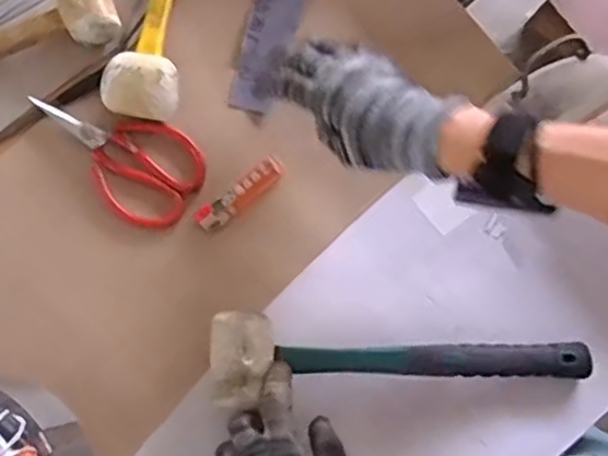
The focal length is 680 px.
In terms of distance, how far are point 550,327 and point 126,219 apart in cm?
35.7

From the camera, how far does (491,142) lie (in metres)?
0.43

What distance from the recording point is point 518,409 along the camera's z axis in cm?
56.9

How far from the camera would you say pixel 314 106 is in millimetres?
500

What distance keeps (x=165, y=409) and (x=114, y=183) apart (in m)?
0.19

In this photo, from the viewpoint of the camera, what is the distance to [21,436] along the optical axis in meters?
0.37

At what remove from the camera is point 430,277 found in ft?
1.93

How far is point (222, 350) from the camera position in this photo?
0.50 m

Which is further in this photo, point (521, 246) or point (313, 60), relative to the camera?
point (521, 246)

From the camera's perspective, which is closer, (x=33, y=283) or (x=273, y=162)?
(x=33, y=283)

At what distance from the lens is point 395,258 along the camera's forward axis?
1.924ft

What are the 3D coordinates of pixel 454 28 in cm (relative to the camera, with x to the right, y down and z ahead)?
(12.0, -16.4, 58.3)

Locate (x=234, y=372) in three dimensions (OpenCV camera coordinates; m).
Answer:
(-0.053, 0.105, 0.488)

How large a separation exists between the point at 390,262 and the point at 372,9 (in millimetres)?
216

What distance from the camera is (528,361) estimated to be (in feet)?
1.77

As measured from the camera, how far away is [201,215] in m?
0.55

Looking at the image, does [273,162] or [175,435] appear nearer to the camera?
[175,435]

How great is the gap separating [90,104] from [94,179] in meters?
0.07

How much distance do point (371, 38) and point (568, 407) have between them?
0.34 m

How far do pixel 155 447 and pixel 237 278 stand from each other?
0.15 m

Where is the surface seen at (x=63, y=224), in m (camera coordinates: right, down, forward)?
(-0.199, -0.002, 0.537)
